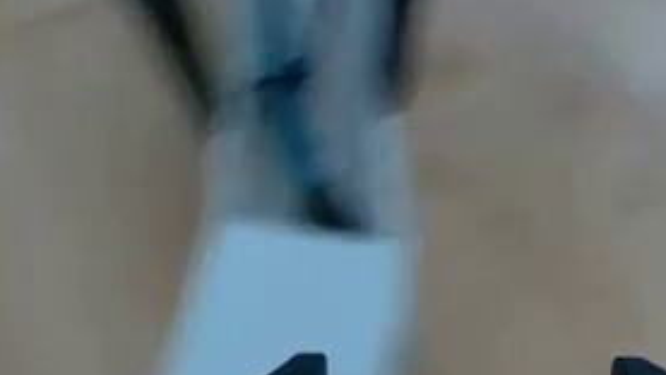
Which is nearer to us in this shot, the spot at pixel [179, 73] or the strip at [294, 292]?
The strip at [294, 292].

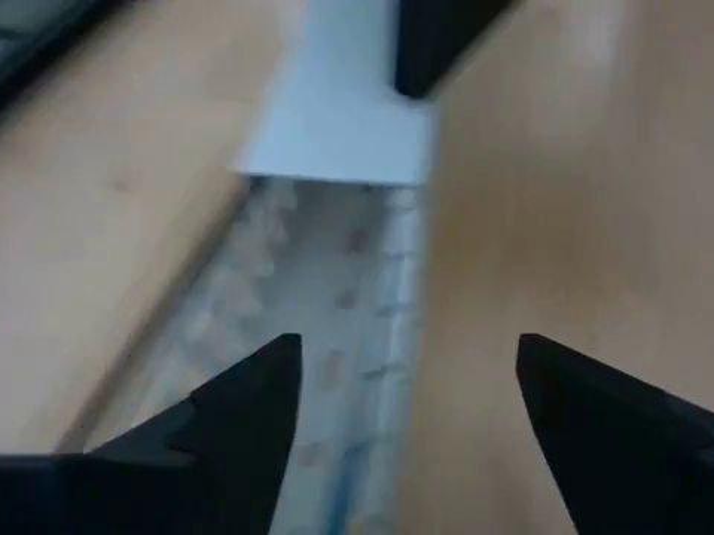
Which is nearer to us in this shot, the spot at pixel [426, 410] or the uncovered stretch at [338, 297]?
The spot at pixel [426, 410].

